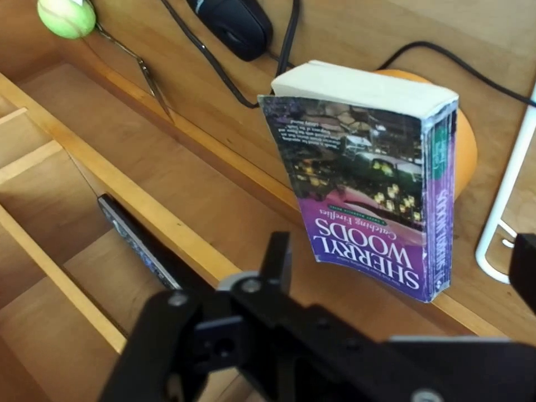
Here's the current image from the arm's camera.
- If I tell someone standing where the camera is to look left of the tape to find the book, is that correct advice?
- yes
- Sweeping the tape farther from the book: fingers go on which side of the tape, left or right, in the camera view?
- left
